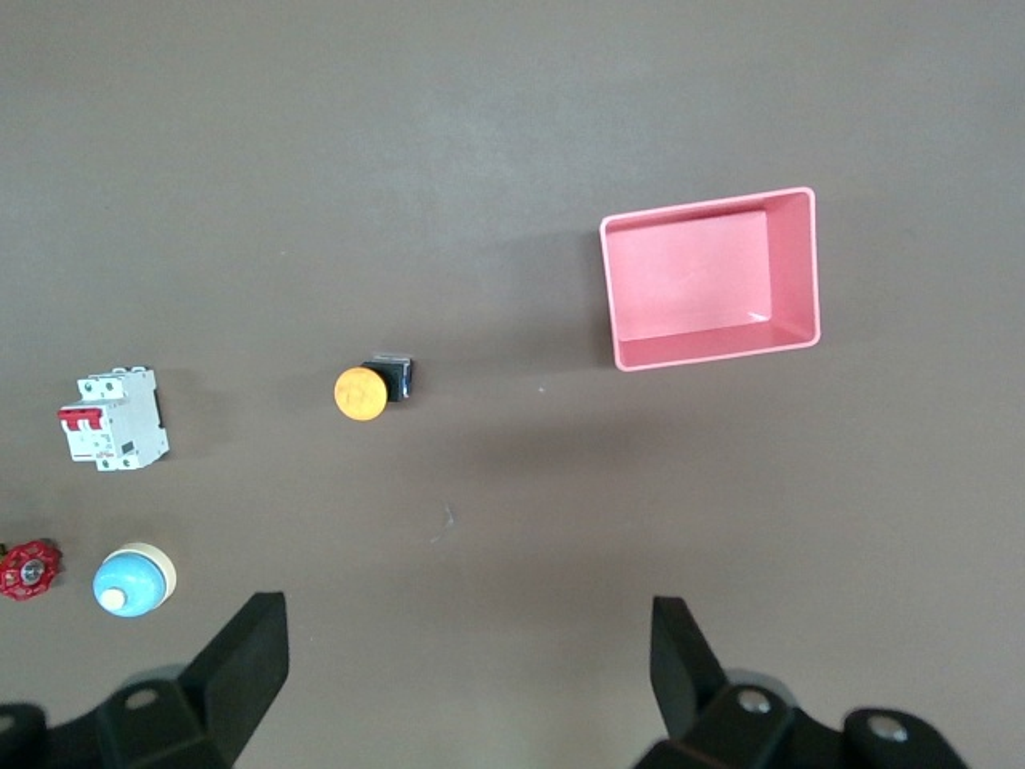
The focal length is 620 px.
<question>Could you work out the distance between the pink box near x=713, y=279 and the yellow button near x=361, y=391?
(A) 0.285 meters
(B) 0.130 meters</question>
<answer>A</answer>
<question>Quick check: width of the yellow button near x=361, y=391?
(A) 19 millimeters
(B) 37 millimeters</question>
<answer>B</answer>
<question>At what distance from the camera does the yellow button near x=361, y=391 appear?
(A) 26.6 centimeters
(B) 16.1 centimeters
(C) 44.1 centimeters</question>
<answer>C</answer>
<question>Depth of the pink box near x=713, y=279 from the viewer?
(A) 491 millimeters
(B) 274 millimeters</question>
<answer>A</answer>
